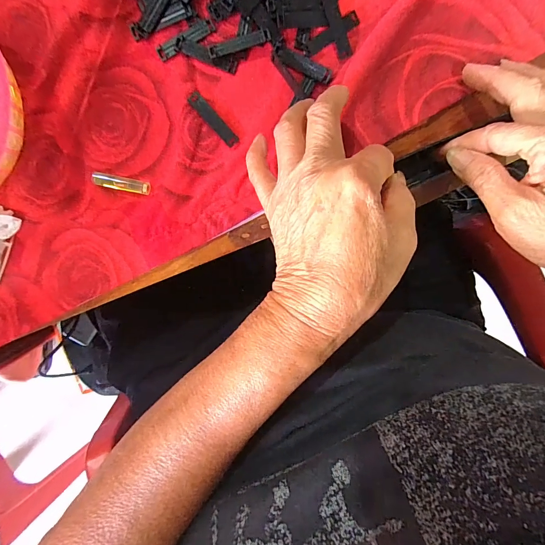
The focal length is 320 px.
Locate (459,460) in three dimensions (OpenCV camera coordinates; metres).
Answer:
(0.088, 0.088, 0.150)

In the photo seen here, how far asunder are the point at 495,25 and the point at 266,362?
304mm

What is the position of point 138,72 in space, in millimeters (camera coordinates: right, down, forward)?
(-100, -150, 239)

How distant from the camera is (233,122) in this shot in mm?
247

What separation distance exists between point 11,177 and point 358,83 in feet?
0.874

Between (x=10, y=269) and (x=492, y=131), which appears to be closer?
(x=492, y=131)

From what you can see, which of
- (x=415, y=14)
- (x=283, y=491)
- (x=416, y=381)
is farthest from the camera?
(x=415, y=14)

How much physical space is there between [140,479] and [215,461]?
4.1 centimetres

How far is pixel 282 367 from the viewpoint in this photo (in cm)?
17.3

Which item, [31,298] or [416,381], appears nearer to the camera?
[416,381]

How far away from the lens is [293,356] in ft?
0.567

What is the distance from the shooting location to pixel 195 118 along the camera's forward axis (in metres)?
0.244

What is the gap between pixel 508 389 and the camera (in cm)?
17.0

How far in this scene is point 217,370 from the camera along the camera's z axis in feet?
0.615

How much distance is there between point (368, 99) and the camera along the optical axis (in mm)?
249

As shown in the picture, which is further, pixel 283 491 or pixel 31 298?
pixel 31 298

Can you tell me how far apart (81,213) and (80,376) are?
499 millimetres

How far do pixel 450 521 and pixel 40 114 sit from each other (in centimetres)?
34.1

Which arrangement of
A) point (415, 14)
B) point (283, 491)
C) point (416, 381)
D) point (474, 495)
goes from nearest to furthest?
point (474, 495) < point (283, 491) < point (416, 381) < point (415, 14)

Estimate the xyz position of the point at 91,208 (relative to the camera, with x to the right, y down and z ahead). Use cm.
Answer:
(-14.1, -5.0, 24.9)

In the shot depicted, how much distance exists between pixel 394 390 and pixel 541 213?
13.5 centimetres

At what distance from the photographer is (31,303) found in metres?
0.252

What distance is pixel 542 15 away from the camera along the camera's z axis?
242 mm
